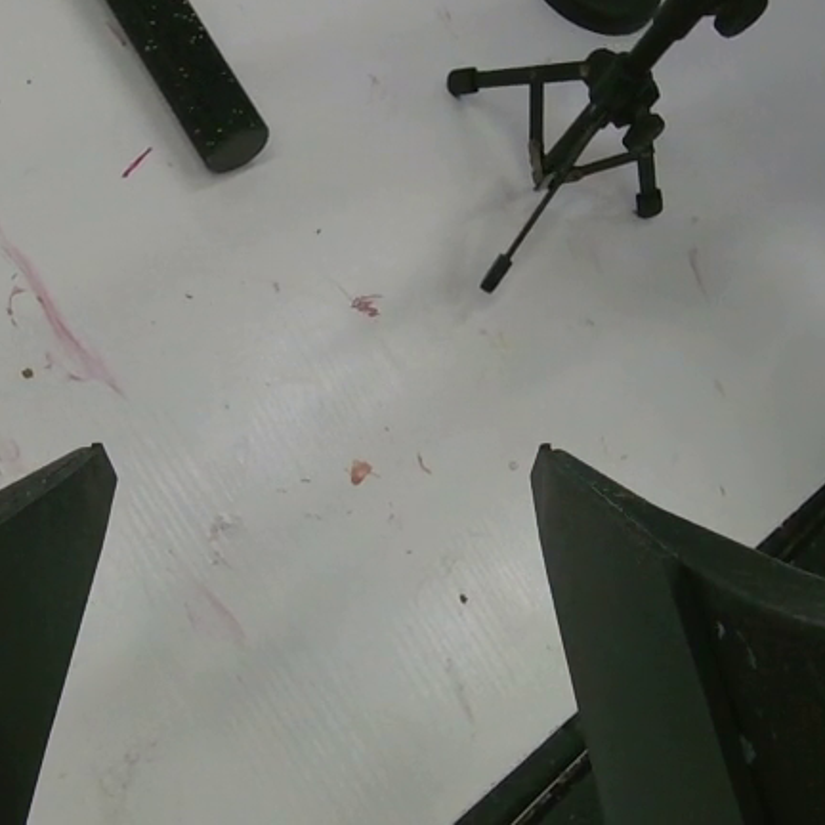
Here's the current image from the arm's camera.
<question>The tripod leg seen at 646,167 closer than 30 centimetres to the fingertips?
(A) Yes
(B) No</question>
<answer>B</answer>
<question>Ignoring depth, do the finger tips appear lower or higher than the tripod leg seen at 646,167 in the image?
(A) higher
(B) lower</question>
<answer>B</answer>
